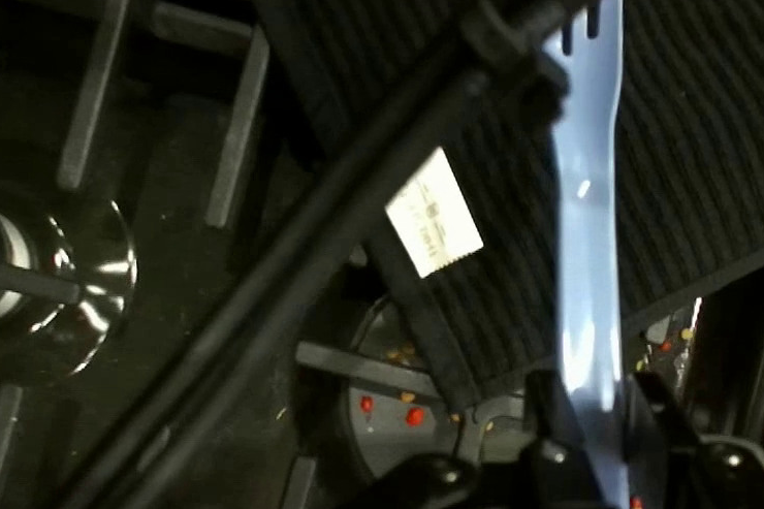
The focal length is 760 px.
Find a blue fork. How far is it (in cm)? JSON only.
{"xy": [581, 48], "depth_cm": 18.4}
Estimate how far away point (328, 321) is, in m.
0.35
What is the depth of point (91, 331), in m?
0.36
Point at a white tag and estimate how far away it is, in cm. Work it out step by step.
Pixel: (430, 215)
Endpoints: (396, 230), (463, 197)
Size in pixels = √((463 − 396)² + (230 − 197)²) = 75 px
Real size ≈ 2.9 cm
Distance from the camera = focal length × real size / size in pixels = 760 × 2.9 / 75 = 29.4 cm
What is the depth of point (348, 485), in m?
0.35
